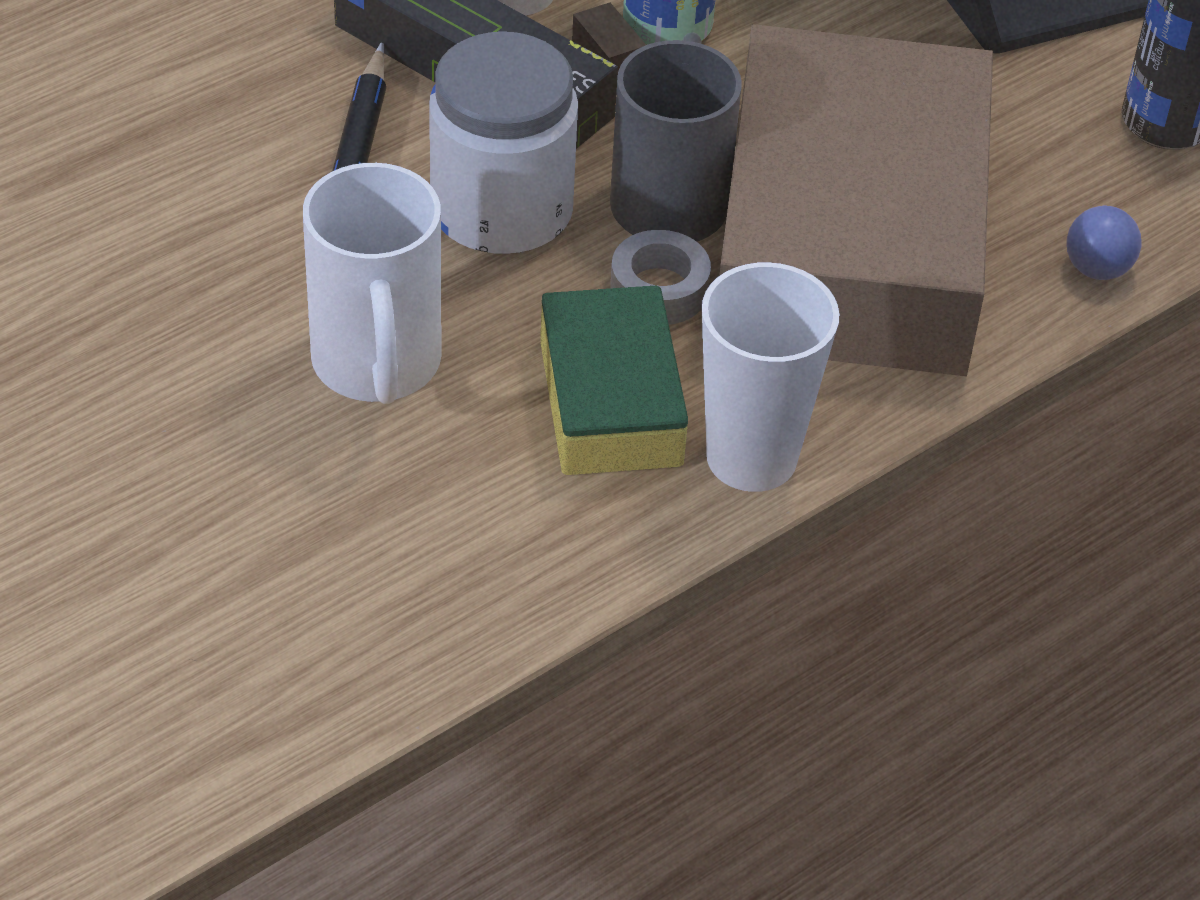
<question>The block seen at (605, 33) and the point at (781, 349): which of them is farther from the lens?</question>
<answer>the block seen at (605, 33)</answer>
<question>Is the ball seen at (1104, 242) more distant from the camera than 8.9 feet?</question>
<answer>no</answer>
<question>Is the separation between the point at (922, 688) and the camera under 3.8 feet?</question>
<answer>no</answer>
